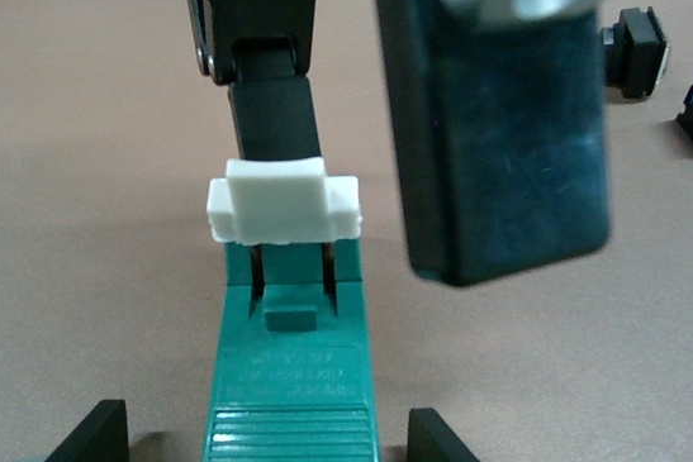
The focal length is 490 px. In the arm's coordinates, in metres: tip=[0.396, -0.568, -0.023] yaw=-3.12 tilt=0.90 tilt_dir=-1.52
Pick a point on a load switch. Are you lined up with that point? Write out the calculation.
Load switch: pixel (286, 430)
Going straight down, the gripper lands at: (270, 430)
Gap right in the picture ≈ 0.009 m
Gap up in the picture ≈ -0.020 m
Picture right, in the arm's axes = (cos(yaw), sin(yaw)) = (cos(-3.12), sin(-3.12)) = (-1.000, -0.022)
Picture up, in the arm's axes = (-sin(yaw), cos(yaw)) = (0.022, -1.000)
Move = gap right × picture right + gap up × picture up = 0.009 × (-1.000, -0.022) + (-0.020) × (0.022, -1.000) = (-0.009, 0.020) m
Goal = tip + move = (0.396, -0.568) + (-0.009, 0.020) = (0.387, -0.548) m
Length of the move = √((-0.009)² + 0.020²) = 0.022 m
Lined up (within 0.02 m)? 0.022 ≥ 0.02, so no
